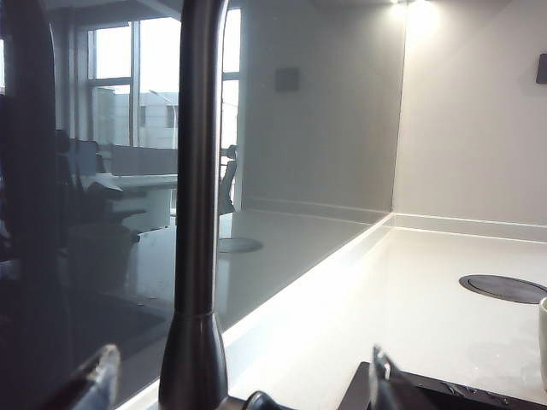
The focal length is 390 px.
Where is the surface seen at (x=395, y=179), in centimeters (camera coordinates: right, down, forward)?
(40.7, -9.3, 137.9)

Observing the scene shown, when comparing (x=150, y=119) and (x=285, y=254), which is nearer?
(x=150, y=119)

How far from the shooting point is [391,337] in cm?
52.0

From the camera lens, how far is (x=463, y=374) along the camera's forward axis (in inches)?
17.07

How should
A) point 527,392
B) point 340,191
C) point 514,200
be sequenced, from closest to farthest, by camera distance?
point 527,392
point 340,191
point 514,200

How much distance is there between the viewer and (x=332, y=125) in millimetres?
699

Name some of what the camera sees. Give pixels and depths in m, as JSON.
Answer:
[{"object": "round dark inset", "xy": [504, 288], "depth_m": 0.742}, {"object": "faucet stem", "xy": [199, 214], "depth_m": 0.210}]

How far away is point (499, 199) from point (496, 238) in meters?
0.127

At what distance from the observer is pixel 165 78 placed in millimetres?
297

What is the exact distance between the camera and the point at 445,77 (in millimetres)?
1273

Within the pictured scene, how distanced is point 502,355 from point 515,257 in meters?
0.619

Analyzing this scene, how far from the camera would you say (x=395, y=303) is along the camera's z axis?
648 mm

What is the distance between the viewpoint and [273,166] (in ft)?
1.628

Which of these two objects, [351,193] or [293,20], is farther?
[351,193]

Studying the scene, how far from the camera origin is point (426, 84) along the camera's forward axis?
4.273 feet

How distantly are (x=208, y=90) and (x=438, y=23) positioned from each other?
1306mm

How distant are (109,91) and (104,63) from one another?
0.017 meters

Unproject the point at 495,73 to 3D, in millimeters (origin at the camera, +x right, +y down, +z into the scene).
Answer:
(666, -411, 1212)
